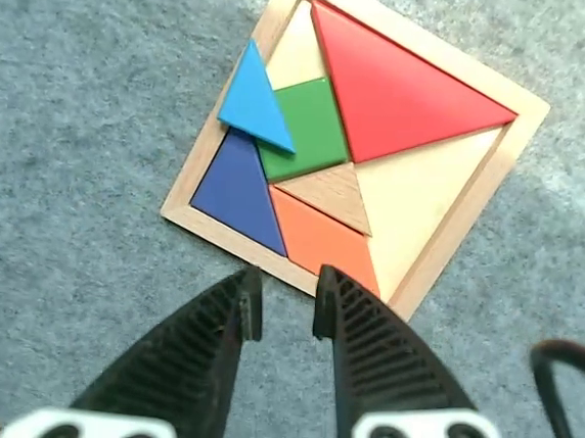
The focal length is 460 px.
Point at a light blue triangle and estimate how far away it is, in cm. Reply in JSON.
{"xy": [256, 102], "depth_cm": 18.1}
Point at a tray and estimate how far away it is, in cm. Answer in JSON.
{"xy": [282, 10], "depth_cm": 18.4}
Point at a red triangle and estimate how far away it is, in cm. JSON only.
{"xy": [396, 81], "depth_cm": 18.7}
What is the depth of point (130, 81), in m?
0.199
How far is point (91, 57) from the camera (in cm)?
19.7
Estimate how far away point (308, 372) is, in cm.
22.4
